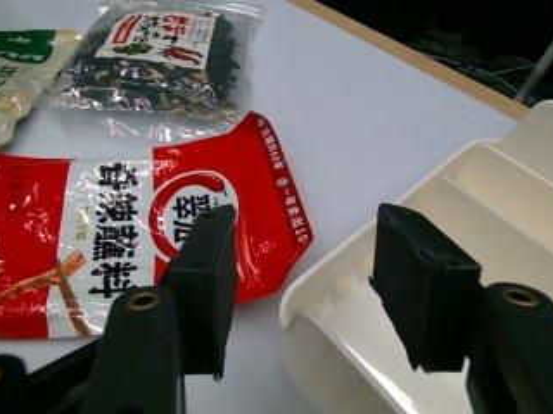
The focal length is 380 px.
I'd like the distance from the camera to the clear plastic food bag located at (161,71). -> ~0.340 m
